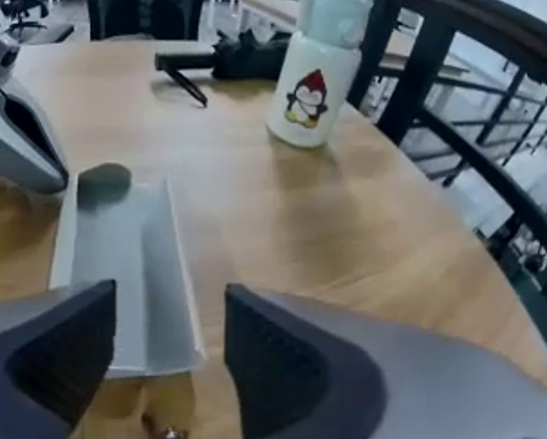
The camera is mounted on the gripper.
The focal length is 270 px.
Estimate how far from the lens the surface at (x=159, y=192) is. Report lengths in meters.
0.240 meters.
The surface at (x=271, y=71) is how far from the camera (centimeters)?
45.3 centimeters.
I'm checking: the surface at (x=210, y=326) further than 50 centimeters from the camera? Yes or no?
No.
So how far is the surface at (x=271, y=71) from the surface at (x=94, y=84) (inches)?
12.3 inches.
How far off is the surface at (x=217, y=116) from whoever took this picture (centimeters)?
34.8 centimeters.
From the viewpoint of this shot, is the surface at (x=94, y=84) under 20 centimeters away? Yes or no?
No.
